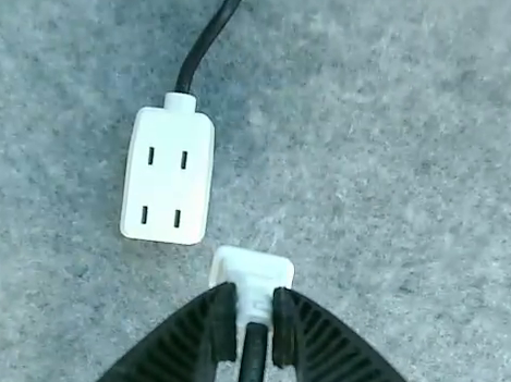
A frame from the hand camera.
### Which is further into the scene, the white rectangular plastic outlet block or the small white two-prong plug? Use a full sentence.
Measured from the camera, the farther of the white rectangular plastic outlet block and the small white two-prong plug is the white rectangular plastic outlet block.

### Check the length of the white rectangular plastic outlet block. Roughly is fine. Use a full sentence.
The length of the white rectangular plastic outlet block is about 57 millimetres.

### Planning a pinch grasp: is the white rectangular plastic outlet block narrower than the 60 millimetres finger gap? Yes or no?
yes

